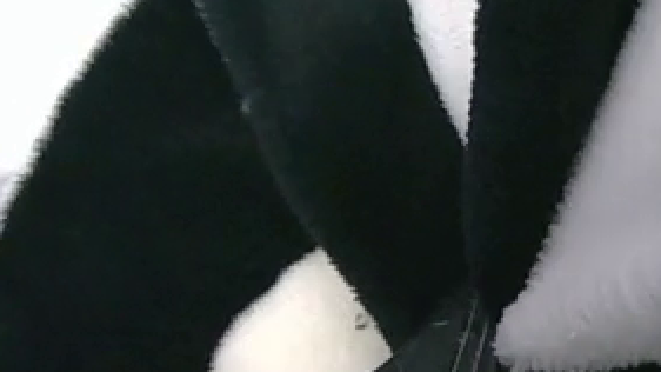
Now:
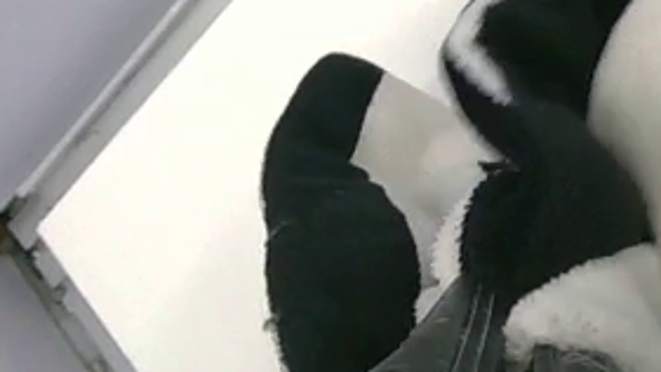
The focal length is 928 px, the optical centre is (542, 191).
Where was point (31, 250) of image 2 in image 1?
out of view
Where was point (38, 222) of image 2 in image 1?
out of view
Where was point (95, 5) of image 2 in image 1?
out of view
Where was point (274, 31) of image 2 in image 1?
out of view
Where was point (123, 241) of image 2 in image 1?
out of view
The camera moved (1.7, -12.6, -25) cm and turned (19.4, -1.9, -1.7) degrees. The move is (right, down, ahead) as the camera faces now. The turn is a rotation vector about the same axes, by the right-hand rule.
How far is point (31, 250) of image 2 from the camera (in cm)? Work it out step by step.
Same point in image 1: out of view, so can't triangulate
Depth by eye ≈ 52.1 cm
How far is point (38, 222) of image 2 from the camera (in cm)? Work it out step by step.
Same point in image 1: out of view, so can't triangulate
Depth by eye ≈ 51.2 cm
